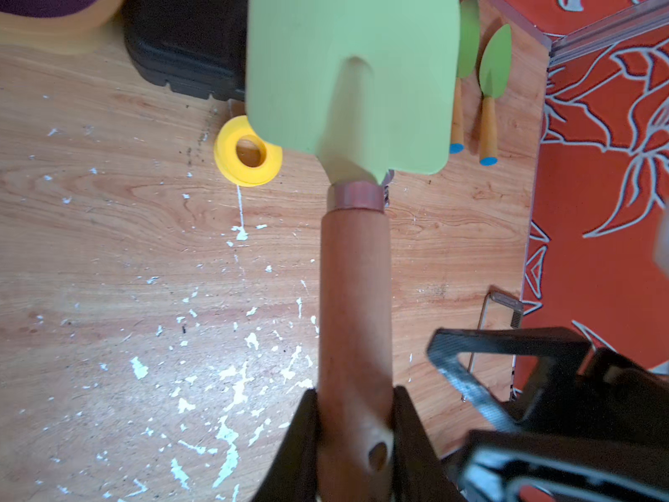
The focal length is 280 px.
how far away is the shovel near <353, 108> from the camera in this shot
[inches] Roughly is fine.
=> Depth: 4 inches.
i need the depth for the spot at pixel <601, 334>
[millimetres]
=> Its depth is about 504 millimetres.
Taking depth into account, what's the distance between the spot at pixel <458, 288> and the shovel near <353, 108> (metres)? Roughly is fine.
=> Best guess: 0.43 metres.
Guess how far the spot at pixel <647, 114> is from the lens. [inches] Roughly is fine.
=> Approximately 18 inches.
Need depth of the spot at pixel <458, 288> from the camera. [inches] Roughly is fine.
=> I'd estimate 18 inches.
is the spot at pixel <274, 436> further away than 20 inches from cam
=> No.
